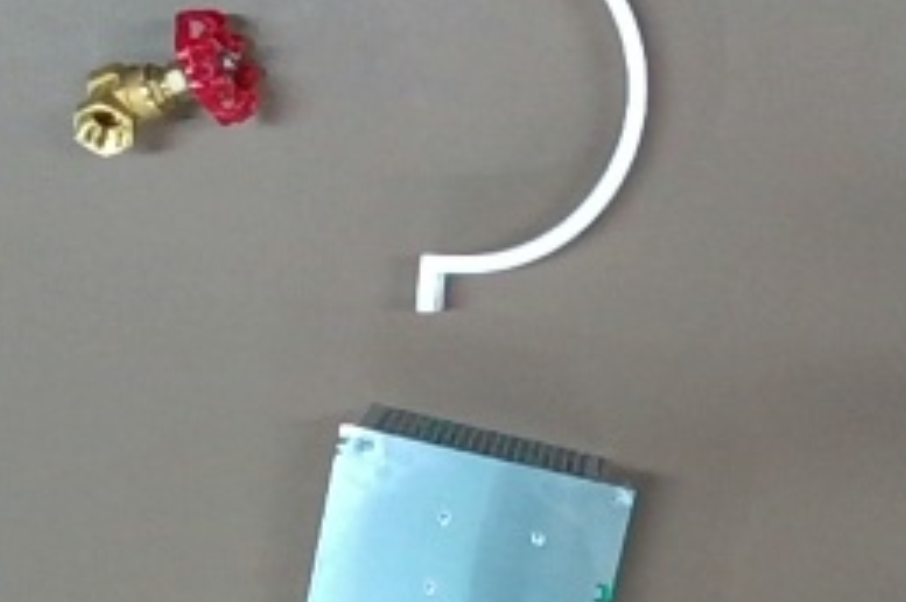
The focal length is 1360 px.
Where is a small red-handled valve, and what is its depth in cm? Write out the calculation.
Location: (222, 82)
Opposite edges: (86, 100), (252, 56)
Span in the image = sqrt((252 - 86)^2 + (100 - 56)^2) = 172 px
True span ≈ 7.3 cm
Distance from the camera = focal length * true span / span in the image = 1360 * 7.3 / 172 = 57.7 cm
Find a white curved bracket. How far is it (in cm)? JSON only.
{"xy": [439, 267], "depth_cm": 58.7}
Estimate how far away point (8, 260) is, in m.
0.617
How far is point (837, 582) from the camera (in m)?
0.626
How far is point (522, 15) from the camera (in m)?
0.590
